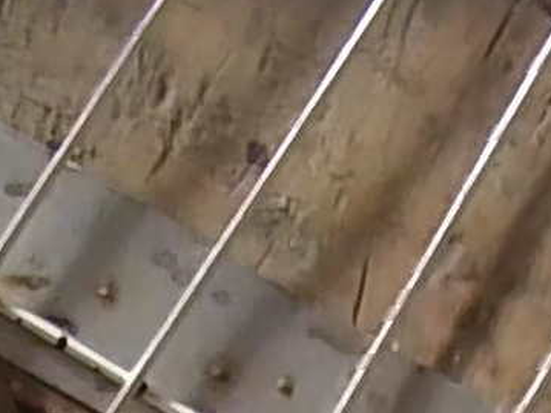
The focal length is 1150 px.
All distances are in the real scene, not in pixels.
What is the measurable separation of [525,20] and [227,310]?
98mm

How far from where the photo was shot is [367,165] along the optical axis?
269mm

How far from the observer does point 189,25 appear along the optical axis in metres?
0.269

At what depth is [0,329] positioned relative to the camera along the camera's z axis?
0.261 meters

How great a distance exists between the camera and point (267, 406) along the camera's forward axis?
265mm

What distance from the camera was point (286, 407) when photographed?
265mm

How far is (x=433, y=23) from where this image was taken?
0.271m

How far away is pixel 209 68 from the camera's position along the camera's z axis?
26.8 centimetres

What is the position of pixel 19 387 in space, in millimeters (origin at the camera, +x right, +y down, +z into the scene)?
(-58, 41, 263)

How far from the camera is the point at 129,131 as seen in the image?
0.267m

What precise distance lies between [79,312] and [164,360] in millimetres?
22

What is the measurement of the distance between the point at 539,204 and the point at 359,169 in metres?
0.043

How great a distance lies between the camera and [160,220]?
0.265m

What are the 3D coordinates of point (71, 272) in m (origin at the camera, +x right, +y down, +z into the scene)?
(-0.047, 0.015, 0.263)

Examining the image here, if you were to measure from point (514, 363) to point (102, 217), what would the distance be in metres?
0.101

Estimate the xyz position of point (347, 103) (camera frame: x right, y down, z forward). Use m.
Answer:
(0.017, -0.024, 0.270)

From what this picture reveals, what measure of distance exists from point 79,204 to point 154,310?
3.0 centimetres

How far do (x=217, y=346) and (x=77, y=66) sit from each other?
0.072m
